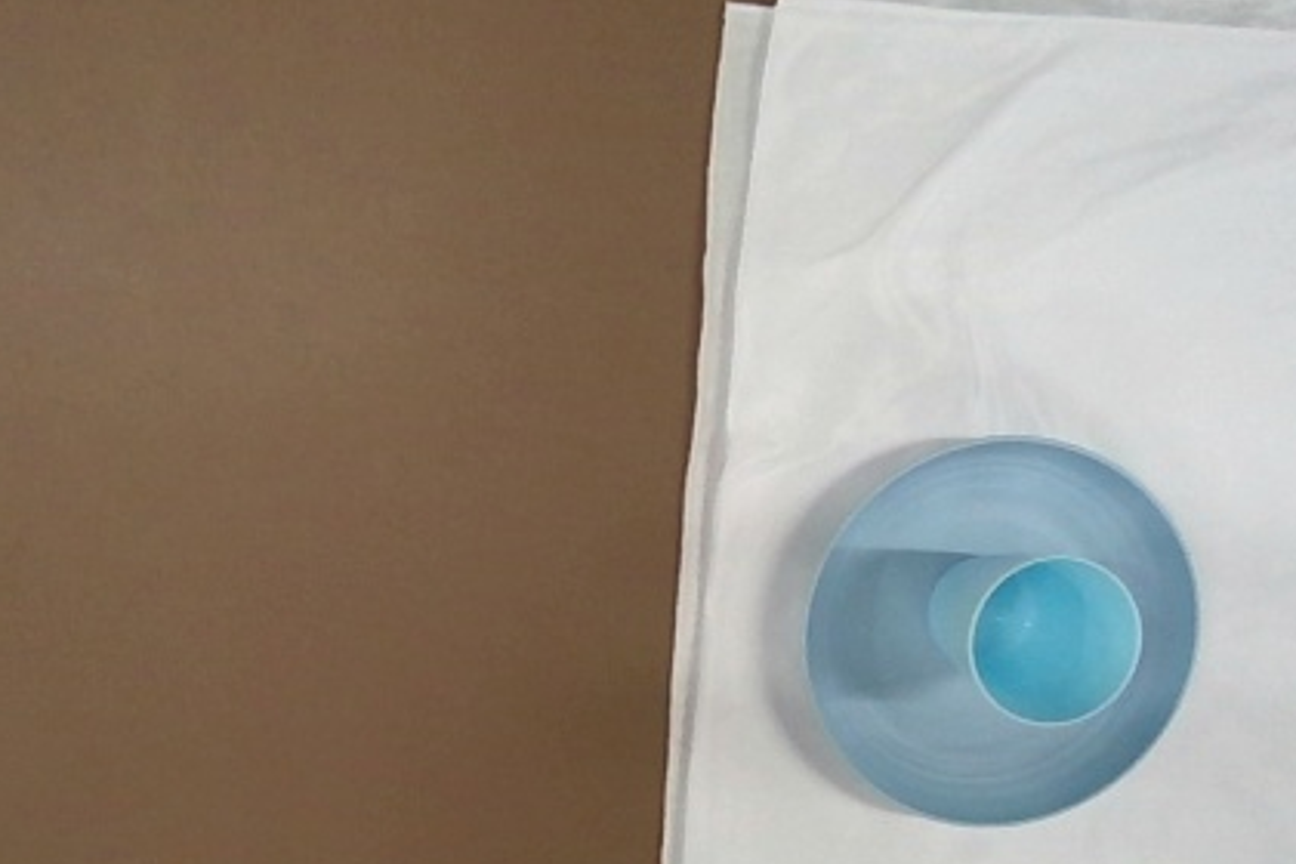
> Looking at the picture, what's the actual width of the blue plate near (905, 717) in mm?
200 mm
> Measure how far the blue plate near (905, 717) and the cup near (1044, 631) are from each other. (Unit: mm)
81 mm
